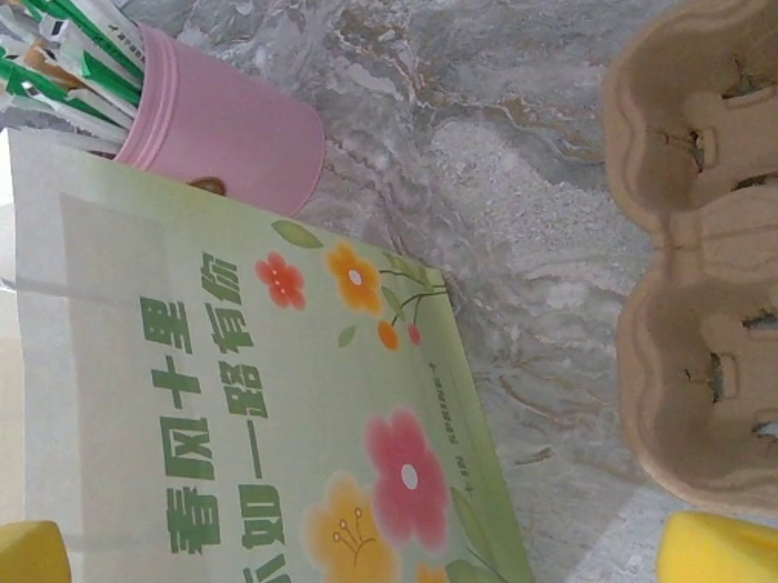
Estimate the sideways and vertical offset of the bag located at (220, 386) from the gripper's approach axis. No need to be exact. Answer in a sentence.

Go 5 centimeters to the left and 4 centimeters down.

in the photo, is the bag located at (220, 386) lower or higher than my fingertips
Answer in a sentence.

In the photo, the bag located at (220, 386) appears higher than the fingertips.

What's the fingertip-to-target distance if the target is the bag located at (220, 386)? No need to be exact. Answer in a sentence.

The bag is 13 centimeters away.

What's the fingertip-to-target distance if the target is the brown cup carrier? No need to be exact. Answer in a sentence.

The brown cup carrier is 29 centimeters away.

